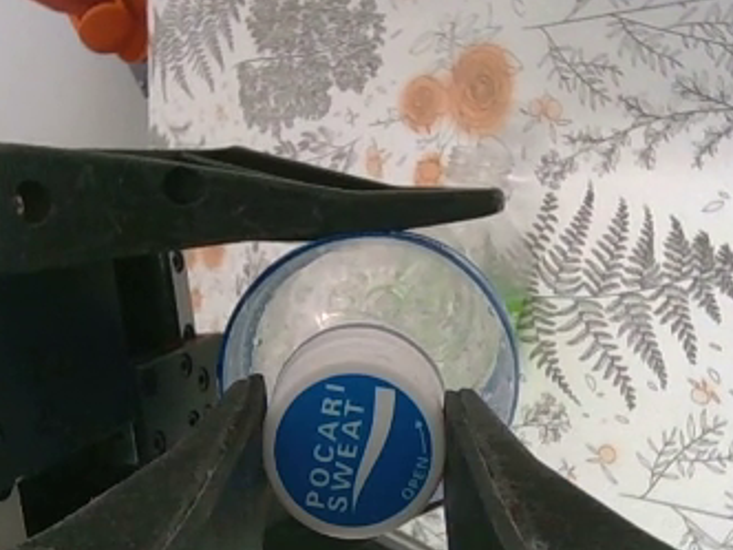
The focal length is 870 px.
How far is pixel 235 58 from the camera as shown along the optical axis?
0.613 m

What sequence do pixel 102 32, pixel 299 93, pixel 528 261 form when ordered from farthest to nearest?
pixel 102 32
pixel 299 93
pixel 528 261

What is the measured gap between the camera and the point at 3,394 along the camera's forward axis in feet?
0.508

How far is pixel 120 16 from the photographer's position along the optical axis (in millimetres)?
764

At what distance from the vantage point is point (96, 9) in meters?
0.751

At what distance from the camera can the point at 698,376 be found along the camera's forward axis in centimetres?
35.7

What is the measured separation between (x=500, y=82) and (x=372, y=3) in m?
0.110

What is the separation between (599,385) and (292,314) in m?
0.251

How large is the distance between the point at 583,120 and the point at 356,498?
316 mm

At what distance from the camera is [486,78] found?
1.425 feet

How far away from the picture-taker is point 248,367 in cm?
18.4

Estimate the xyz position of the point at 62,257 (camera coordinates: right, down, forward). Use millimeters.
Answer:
(-54, -3, 154)

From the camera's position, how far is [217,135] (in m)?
0.636

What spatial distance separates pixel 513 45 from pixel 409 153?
89mm

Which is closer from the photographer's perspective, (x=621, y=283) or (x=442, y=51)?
(x=621, y=283)

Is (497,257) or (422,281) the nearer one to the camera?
(422,281)

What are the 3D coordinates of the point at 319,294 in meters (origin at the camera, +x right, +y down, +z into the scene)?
(-0.010, 0.004, 0.179)
